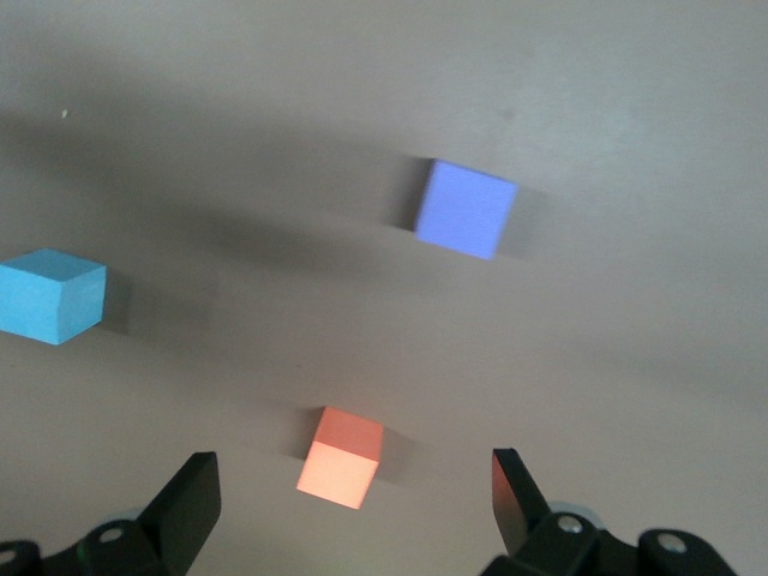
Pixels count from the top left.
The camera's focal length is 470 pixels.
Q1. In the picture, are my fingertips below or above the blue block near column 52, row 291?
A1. below

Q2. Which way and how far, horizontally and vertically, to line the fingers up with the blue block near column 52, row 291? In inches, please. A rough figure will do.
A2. left: 11; up: 1

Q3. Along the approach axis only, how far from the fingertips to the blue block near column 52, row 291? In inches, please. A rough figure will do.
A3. 9

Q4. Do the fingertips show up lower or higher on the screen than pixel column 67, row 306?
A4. lower

